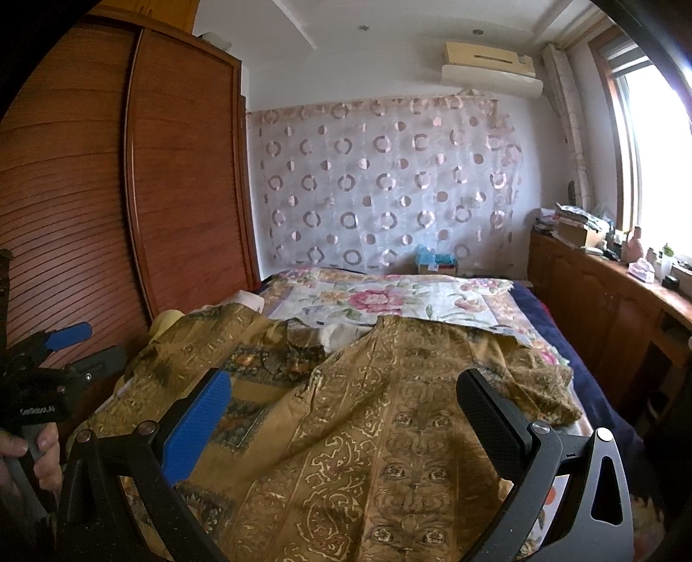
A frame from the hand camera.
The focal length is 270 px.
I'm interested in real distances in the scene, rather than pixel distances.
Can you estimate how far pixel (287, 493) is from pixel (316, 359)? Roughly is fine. 24 centimeters
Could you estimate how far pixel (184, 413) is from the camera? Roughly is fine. 7 centimeters
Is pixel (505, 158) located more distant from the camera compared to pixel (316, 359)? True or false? true
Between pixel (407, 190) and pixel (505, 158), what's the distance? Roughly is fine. 87 centimeters
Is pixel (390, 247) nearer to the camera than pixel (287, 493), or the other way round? pixel (287, 493)
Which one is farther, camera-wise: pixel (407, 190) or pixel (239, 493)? pixel (407, 190)
